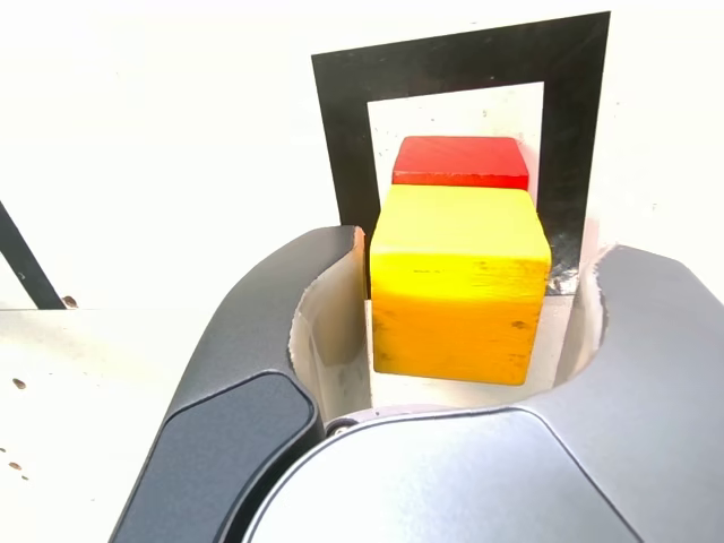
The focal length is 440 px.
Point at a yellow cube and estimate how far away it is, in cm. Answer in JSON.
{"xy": [460, 253], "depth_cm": 9.5}
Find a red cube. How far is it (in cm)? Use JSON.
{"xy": [448, 161], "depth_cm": 13.7}
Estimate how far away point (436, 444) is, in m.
0.057
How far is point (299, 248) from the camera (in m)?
0.104
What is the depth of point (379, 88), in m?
0.160
